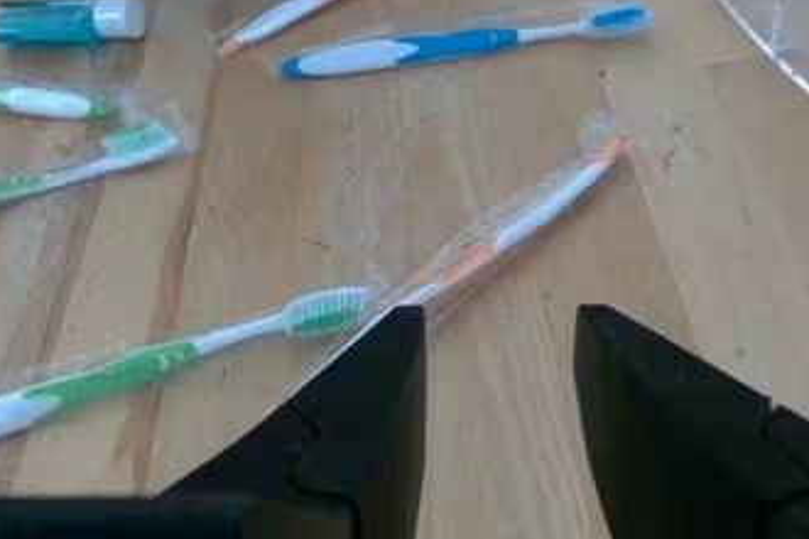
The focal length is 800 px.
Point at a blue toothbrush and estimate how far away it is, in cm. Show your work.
Position in the image: (410, 50)
Edge pixels: (282, 68), (651, 16)
Size in pixels = √((651 − 282)² + (68 − 16)²) = 373 px
True size ≈ 18.3 cm
Distance from the camera = focal length × true size ÷ size in pixels = 800 × 18.3 ÷ 373 = 39.2 cm
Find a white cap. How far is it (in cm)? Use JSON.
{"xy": [116, 11], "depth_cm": 44.4}
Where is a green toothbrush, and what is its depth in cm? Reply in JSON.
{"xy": [324, 309], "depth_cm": 28.3}
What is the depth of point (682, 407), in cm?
7.4
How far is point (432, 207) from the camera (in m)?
0.326
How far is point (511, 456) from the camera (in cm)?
24.7
